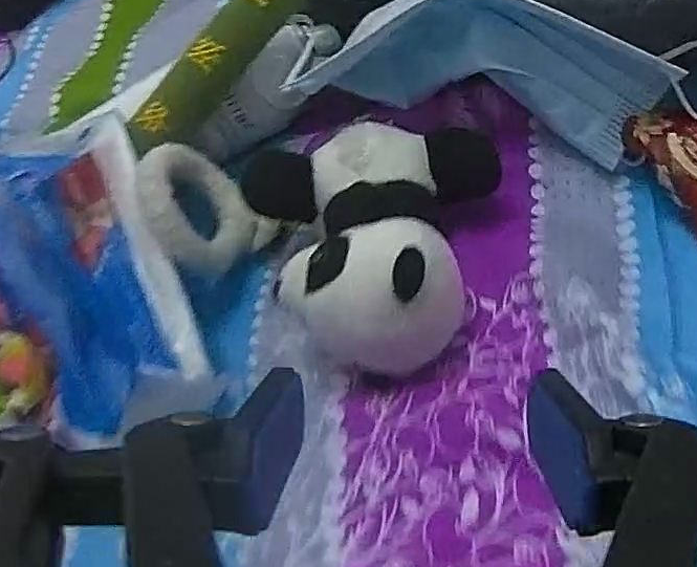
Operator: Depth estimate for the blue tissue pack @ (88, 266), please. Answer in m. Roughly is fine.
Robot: 0.29 meters
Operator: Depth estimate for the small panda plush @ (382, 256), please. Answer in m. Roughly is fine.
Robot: 0.26 meters
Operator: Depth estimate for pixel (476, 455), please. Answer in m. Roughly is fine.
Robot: 0.26 meters
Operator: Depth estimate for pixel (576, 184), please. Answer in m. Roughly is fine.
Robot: 0.32 meters
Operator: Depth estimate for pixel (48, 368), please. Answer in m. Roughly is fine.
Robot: 0.33 meters
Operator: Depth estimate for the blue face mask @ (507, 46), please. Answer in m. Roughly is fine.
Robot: 0.30 meters
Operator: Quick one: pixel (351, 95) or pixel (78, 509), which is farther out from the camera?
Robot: pixel (351, 95)
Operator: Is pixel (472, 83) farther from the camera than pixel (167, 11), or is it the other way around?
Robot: pixel (167, 11)
